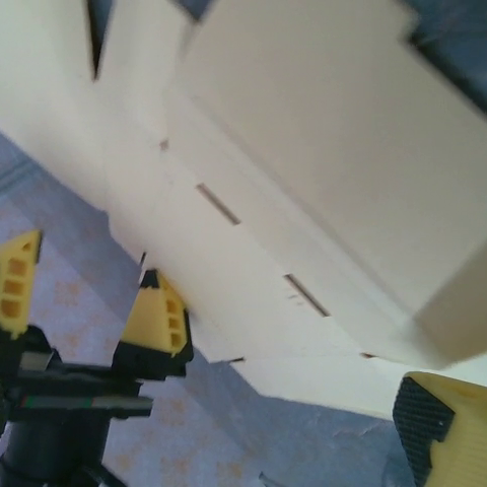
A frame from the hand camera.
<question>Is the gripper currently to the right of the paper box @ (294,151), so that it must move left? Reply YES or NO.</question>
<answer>NO</answer>
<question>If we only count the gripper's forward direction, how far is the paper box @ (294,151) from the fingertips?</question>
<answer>around 4 centimetres</answer>
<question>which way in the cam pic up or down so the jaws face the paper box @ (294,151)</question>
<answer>up</answer>
